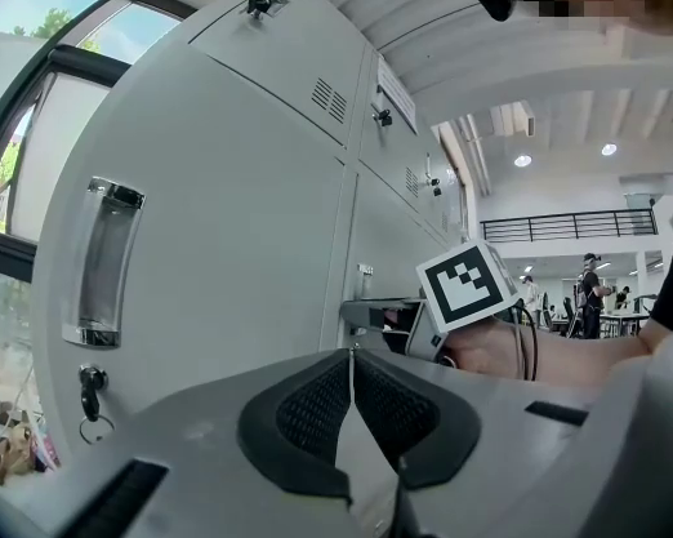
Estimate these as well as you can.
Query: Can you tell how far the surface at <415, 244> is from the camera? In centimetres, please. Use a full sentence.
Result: In this image, the depth of the surface at <415, 244> is roughly 44.9 cm.
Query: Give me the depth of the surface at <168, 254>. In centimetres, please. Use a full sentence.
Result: The surface at <168, 254> has a depth from the camera of 12.0 cm.
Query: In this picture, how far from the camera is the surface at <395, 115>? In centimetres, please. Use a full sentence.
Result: The depth of the surface at <395, 115> is 40.1 cm.
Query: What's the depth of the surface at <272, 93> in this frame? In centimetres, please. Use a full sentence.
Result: The camera is separated from the surface at <272, 93> by 18.2 cm.
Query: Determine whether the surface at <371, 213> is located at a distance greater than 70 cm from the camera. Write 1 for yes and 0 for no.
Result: 0
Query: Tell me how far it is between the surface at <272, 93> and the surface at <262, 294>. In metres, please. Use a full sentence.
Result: The distance separating the surface at <272, 93> and the surface at <262, 294> is roughly 0.240 m.
